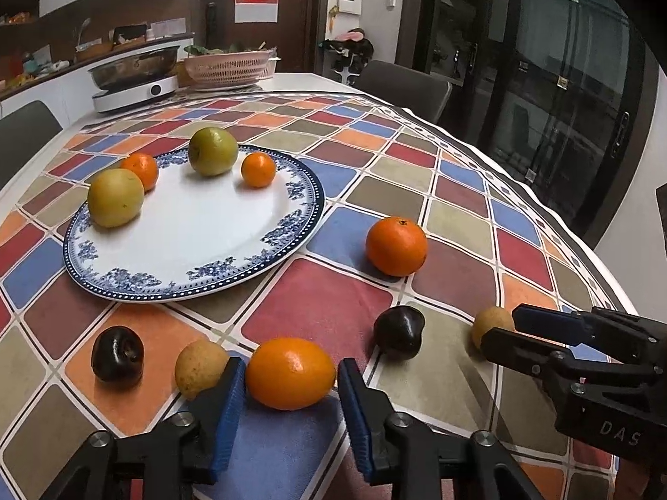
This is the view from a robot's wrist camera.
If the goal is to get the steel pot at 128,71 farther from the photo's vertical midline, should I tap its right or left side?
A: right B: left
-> A
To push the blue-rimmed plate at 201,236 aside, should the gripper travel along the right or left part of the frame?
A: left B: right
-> A
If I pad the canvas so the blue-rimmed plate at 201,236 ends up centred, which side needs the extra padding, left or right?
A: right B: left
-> B
